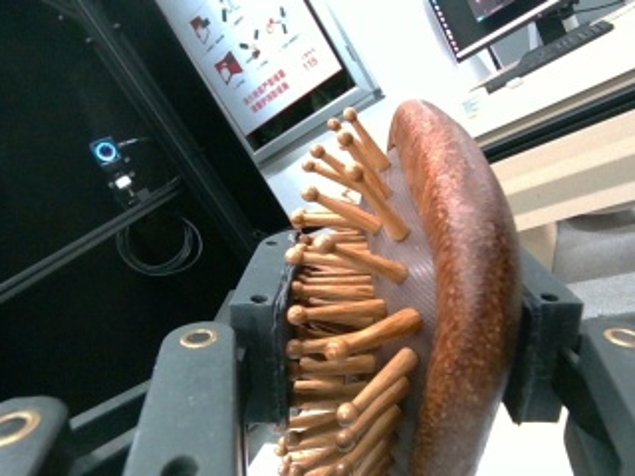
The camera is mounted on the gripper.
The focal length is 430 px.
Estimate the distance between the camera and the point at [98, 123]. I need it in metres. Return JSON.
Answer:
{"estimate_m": 1.35}
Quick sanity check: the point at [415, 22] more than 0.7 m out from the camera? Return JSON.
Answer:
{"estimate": true}
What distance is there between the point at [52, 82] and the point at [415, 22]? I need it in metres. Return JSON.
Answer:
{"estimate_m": 1.13}
